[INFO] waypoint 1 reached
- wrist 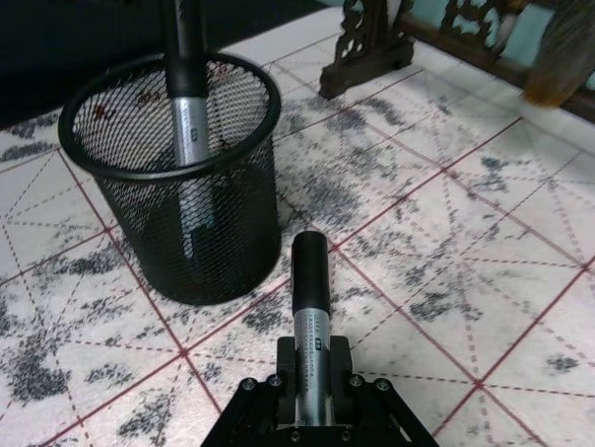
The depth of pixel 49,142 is 300 millimetres.
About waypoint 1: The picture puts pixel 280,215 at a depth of 250 millimetres.
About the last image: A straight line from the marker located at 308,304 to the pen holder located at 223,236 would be 48 millimetres long.
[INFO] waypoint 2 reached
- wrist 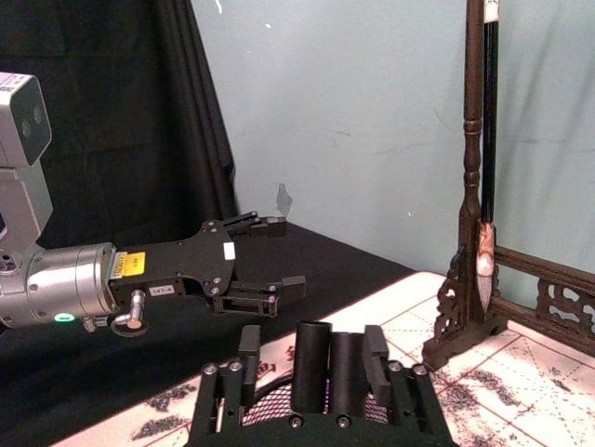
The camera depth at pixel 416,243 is 511 millimetres.
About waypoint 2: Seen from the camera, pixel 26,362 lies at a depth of 436 millimetres.
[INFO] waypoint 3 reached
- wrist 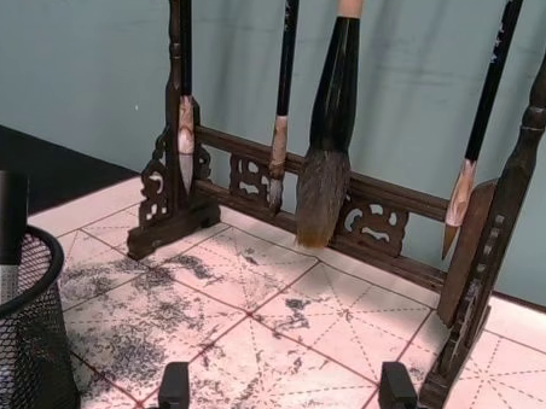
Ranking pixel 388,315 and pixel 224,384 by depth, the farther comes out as pixel 388,315.
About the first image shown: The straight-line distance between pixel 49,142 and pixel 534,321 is 351 millimetres.
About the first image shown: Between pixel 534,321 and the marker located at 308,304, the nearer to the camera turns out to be the marker located at 308,304.
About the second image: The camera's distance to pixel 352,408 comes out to 180 millimetres.
